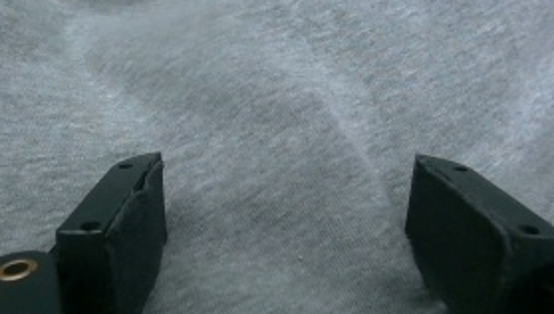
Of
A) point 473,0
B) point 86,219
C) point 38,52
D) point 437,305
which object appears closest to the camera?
point 86,219

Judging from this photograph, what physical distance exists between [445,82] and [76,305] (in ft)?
0.349

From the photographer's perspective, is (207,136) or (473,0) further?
(473,0)

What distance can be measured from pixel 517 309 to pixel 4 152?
4.25 inches

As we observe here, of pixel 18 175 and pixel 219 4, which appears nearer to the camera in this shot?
pixel 18 175

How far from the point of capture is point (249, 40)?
0.125 m

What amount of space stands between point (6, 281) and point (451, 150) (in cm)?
9.8

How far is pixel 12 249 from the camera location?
0.288 ft

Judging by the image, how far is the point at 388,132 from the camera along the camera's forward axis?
0.368 ft

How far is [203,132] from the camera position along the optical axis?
0.107m

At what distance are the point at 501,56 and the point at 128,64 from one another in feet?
0.354

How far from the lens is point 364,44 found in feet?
0.431

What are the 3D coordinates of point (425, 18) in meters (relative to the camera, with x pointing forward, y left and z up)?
(0.139, -0.046, 0.043)

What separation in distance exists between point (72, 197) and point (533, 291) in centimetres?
9.0

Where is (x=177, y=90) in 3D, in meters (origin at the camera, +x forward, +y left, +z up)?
(0.113, 0.027, 0.018)

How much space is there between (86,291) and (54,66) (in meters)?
0.080

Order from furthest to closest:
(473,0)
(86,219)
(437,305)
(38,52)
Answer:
(473,0), (38,52), (437,305), (86,219)

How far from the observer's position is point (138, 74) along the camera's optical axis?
11.7cm

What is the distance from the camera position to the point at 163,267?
9.0 centimetres

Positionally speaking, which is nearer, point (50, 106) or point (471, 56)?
point (50, 106)

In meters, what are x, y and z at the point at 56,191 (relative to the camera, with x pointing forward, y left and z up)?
(0.095, 0.051, -0.008)

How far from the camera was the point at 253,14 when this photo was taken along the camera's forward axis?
134 millimetres

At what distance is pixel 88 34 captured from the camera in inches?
5.12
